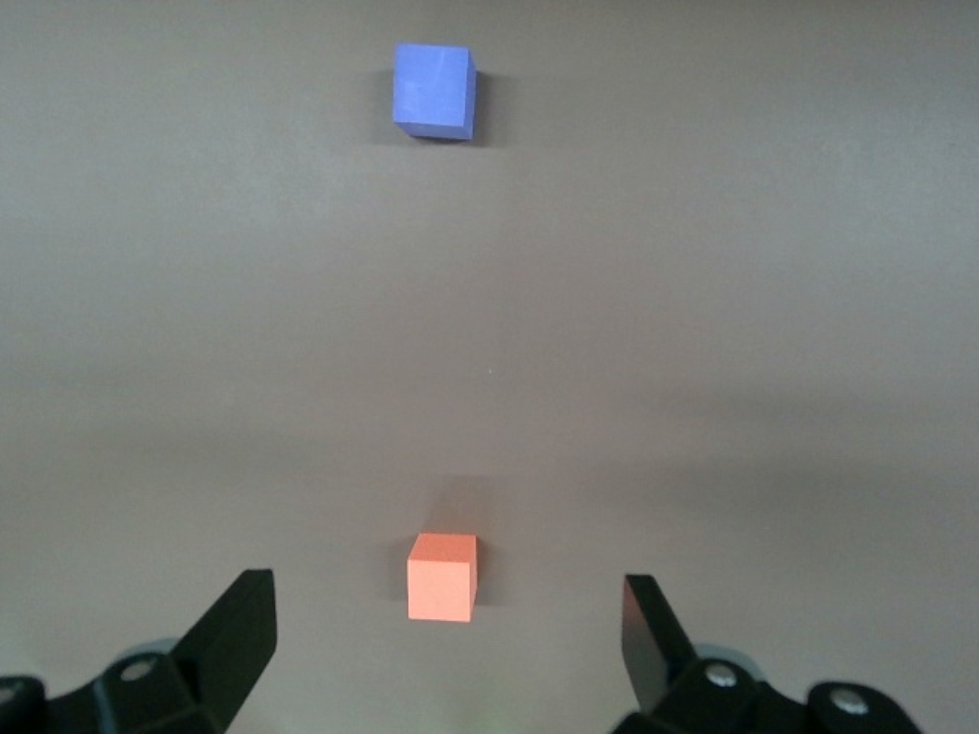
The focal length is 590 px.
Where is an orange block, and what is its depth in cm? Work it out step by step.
Location: (439, 558)
Edge pixels: (439, 620), (444, 535)
Span in the image = sqrt((444 - 439)^2 + (620 - 535)^2) = 85 px
Physical span: about 8.2 cm
Distance = focal length * physical span / span in the image = 590 * 8.2 / 85 = 56.9 cm
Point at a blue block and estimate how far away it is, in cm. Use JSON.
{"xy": [433, 75], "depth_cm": 47.4}
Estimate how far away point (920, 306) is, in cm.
54.3
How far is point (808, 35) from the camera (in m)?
0.506
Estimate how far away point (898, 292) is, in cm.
54.2
